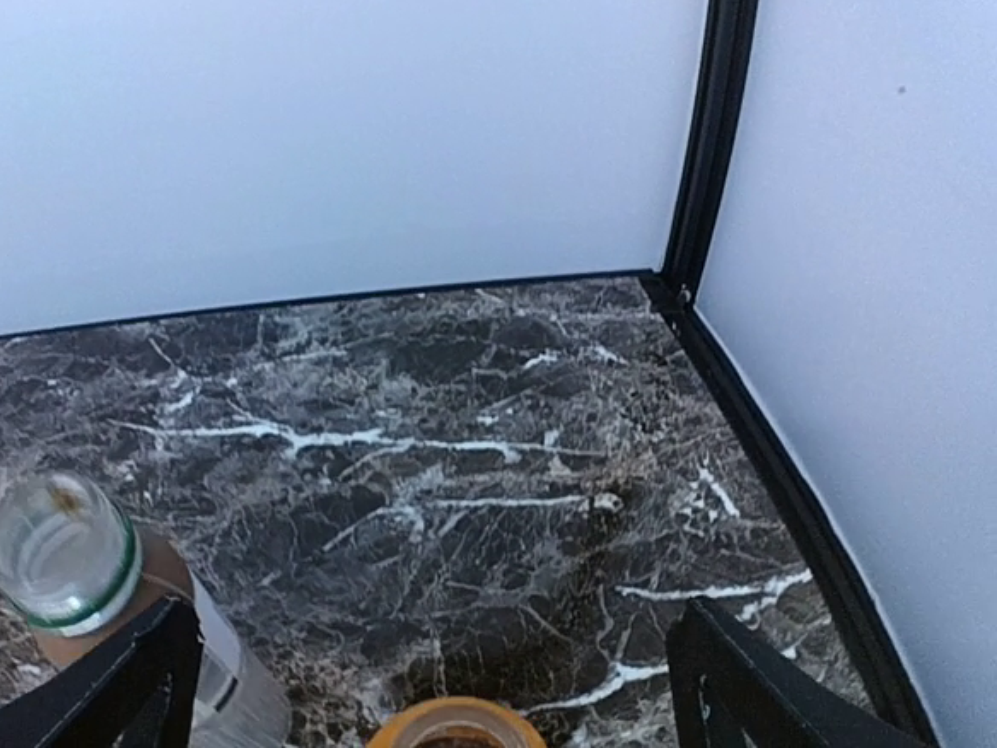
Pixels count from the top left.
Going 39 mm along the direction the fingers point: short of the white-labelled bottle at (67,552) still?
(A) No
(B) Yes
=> A
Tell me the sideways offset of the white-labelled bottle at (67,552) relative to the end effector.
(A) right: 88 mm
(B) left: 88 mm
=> B
